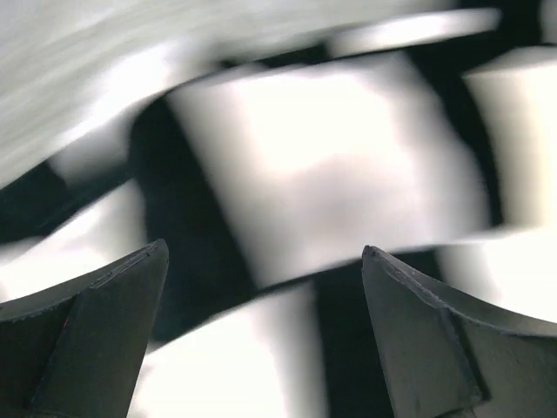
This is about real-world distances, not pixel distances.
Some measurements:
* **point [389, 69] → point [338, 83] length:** 41 millimetres.
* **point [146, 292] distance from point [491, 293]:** 254 millimetres.
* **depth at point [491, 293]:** 259 millimetres.
